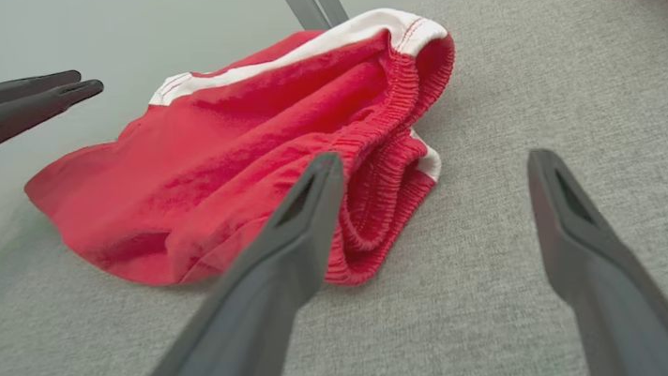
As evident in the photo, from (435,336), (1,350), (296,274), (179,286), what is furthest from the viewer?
(1,350)

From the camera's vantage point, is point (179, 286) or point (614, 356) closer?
point (614, 356)

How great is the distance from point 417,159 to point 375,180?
0.93 inches

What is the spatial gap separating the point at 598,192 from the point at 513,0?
17.8cm

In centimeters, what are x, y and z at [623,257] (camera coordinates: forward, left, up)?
(7.2, -4.8, -1.2)

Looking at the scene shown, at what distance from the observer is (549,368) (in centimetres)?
14.3

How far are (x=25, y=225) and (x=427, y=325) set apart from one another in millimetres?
353

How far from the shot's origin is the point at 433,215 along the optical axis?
200mm

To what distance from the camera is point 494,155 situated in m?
0.203

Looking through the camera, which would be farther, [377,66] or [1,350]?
[1,350]

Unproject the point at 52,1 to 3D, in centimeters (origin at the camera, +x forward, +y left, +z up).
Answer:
(76.5, 43.8, 29.3)

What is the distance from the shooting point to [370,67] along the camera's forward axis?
222 mm

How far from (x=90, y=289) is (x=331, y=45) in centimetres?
19.4

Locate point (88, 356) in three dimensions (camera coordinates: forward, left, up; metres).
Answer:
(0.256, 0.116, -0.080)

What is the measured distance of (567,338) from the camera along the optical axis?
0.145m

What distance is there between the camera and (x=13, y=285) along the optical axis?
0.343 m

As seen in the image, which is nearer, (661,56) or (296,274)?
(296,274)

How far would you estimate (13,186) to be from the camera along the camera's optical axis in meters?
0.492

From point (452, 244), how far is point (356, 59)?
0.330 feet

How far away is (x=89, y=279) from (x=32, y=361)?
47mm

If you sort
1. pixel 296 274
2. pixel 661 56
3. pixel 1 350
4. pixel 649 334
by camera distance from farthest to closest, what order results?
1. pixel 1 350
2. pixel 661 56
3. pixel 296 274
4. pixel 649 334

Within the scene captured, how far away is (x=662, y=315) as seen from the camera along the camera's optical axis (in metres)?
0.062

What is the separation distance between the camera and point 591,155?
0.581 feet
